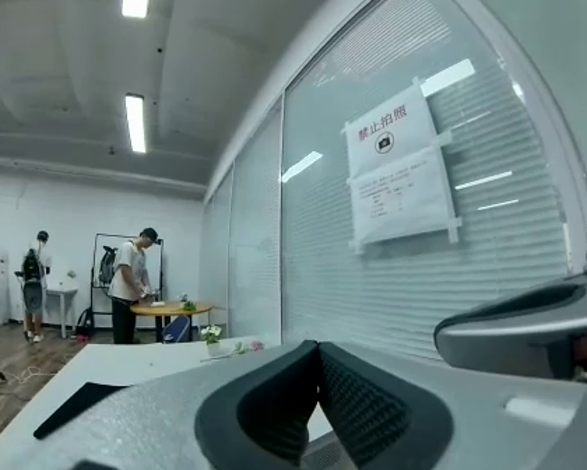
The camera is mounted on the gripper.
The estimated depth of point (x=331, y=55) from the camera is 0.90 m.
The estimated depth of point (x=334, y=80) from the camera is 0.86 m.
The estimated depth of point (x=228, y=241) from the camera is 2.12 m.
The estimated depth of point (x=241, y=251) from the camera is 1.72 m.
